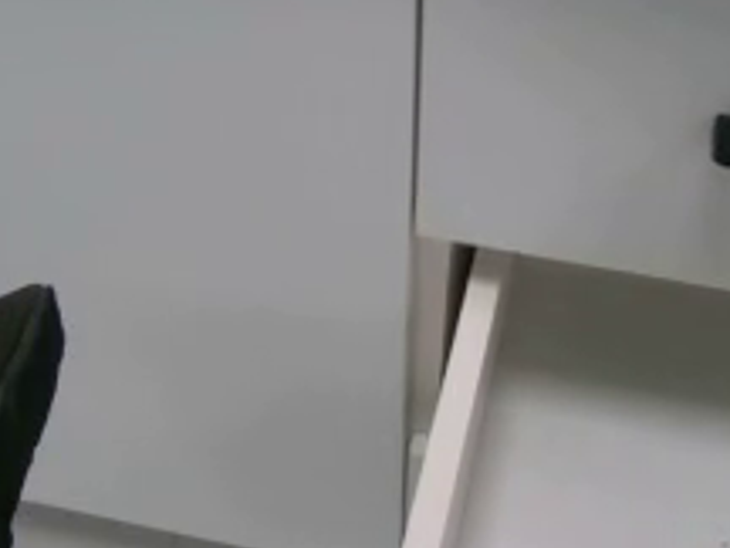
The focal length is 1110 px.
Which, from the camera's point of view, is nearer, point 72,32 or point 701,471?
point 72,32

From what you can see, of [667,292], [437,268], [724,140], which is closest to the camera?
[724,140]

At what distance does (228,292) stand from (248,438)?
0.529 ft

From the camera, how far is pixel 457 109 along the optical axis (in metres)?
0.530

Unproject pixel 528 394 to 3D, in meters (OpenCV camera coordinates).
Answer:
(0.114, 0.083, 0.743)

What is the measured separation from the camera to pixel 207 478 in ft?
2.819

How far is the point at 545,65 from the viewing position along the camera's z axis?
0.495 m

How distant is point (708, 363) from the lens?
753mm

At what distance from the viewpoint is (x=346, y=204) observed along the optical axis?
0.601m

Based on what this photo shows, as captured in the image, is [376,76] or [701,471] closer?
[376,76]

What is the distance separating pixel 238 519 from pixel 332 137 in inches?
17.30

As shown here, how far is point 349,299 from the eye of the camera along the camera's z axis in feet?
2.169

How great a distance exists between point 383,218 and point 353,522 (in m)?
0.344

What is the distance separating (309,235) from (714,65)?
9.81 inches

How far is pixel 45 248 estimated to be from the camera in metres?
0.703

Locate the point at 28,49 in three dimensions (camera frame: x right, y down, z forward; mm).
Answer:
(-170, -114, 577)

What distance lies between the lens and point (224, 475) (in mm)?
849

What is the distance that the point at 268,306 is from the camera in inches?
27.00

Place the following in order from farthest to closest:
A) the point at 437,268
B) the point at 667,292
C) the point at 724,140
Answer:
the point at 667,292, the point at 437,268, the point at 724,140

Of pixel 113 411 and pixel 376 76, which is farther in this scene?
pixel 113 411

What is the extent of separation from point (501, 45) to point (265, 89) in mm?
125

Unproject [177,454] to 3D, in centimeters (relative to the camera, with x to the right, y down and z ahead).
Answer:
(-14.4, 14.1, 84.6)

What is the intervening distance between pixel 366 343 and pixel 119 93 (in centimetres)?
21.5
